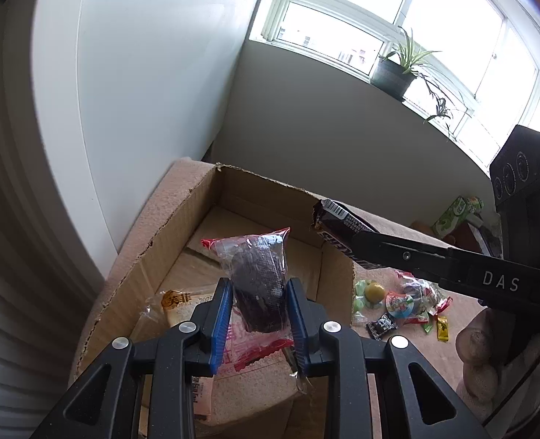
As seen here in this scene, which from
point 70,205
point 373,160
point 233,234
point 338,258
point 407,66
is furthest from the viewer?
point 373,160

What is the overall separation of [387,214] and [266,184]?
89.0 centimetres

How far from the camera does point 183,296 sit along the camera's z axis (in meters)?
0.15

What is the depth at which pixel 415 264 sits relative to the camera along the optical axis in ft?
0.34

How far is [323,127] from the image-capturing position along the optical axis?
0.71 metres

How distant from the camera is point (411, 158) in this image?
74.7 centimetres

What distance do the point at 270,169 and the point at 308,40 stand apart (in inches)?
38.00

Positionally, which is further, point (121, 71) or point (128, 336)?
point (128, 336)

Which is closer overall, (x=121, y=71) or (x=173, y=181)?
(x=121, y=71)

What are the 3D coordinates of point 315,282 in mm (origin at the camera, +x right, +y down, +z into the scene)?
(53, 72, 250)

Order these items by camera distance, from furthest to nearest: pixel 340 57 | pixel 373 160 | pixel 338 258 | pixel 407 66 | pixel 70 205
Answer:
pixel 340 57 > pixel 373 160 > pixel 407 66 > pixel 338 258 > pixel 70 205

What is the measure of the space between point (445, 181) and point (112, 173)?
44.86 inches

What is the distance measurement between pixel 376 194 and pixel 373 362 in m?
0.94

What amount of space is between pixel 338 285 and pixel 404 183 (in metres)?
0.83

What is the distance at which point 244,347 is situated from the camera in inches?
4.08

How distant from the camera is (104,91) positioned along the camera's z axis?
0.11 meters

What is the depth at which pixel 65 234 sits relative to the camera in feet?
0.39

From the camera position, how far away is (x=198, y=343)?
2.82 inches

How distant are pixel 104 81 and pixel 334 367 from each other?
208mm

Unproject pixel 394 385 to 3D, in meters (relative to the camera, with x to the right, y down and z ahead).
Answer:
(0.040, 0.051, 0.048)

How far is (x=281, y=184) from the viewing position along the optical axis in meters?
0.25

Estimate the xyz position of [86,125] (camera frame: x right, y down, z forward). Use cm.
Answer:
(-12.5, -6.6, 10.7)
